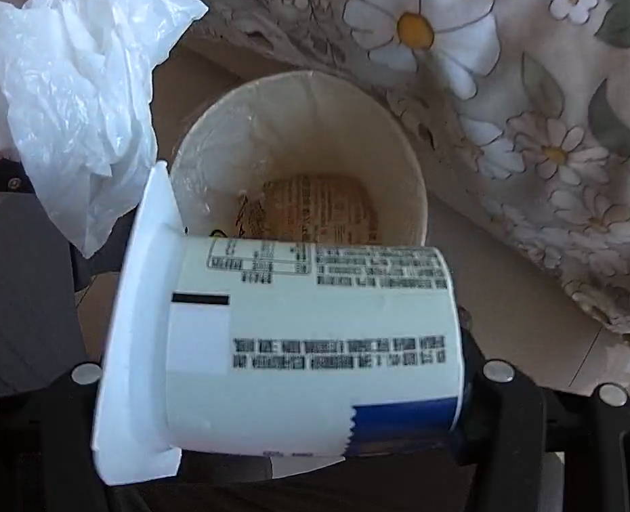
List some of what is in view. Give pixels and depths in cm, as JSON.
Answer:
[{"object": "white plastic cup", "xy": [315, 336], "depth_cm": 8.0}, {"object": "round beige bin", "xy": [227, 126], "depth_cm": 40.9}, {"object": "floral cover", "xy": [566, 17], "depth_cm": 12.5}]

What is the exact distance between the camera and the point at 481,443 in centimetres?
7.2

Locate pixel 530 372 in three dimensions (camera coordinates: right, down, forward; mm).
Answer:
(355, 204, 606)

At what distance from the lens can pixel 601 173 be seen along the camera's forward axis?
0.166m

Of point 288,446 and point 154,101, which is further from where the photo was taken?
point 154,101

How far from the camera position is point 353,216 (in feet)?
2.065

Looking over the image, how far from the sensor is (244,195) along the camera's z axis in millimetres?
534

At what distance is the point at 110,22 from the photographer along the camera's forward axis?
0.282 ft

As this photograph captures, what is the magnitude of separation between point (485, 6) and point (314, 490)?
0.284 metres

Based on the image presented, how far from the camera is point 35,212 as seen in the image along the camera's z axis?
27.2 cm

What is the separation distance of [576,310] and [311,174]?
51.0 cm

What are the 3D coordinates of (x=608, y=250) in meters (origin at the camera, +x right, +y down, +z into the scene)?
(0.191, 0.005, 0.221)

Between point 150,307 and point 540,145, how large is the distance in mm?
190

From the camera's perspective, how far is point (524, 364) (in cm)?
60.8

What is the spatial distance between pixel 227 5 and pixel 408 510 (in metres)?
0.336

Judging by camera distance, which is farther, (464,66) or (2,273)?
(2,273)

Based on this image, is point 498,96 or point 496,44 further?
point 498,96

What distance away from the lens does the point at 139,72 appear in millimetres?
94
